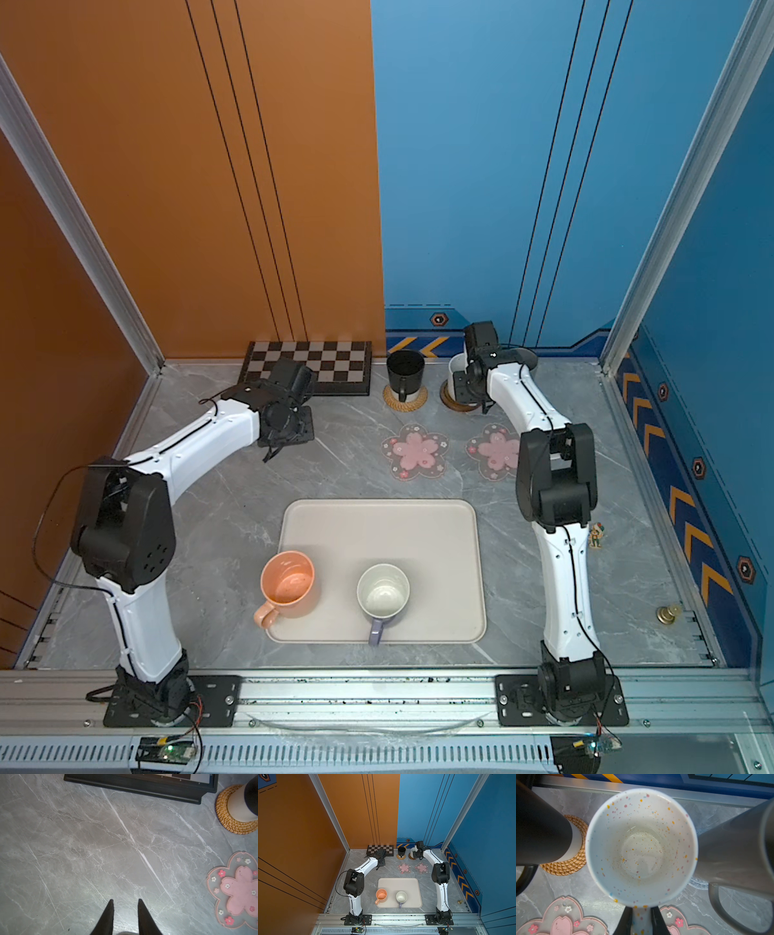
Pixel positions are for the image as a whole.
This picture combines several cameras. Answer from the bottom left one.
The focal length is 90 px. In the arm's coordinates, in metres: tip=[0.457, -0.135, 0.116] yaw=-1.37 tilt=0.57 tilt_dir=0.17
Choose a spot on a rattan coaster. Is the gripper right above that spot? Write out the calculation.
Rattan coaster: at (225, 819)
Spot straight below the gripper: (124, 883)
Gap right in the image ≈ 0.223 m
Gap up in the image ≈ 0.127 m
Image right, in the arm's axes = (cos(yaw), sin(yaw)) = (cos(-1.37), sin(-1.37)) = (0.199, -0.980)
Image up, in the arm's axes = (-sin(yaw), cos(yaw)) = (0.980, 0.199)
Move = gap right · image right + gap up · image up = 0.223 · (0.199, -0.980) + 0.127 · (0.980, 0.199) = (0.169, -0.193) m
Goal = tip + move = (0.457, -0.135) + (0.169, -0.193) = (0.626, -0.328) m
Length of the move = √(0.169² + (-0.193)²) = 0.257 m
Lined up (within 0.02 m)? 0.257 ≥ 0.02, so no
